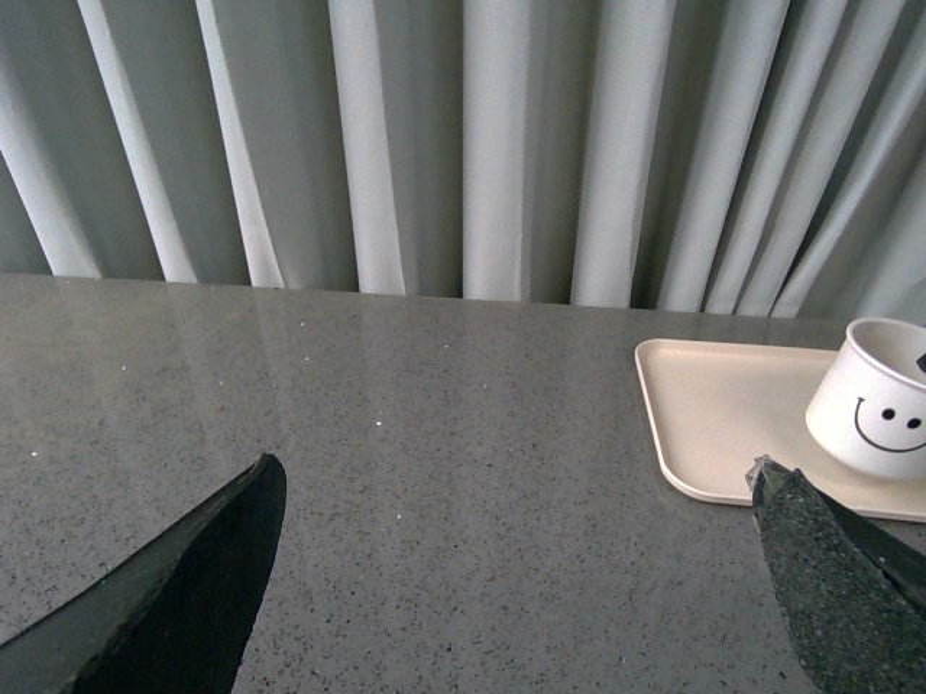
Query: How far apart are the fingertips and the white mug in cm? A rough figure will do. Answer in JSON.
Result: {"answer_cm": 40}
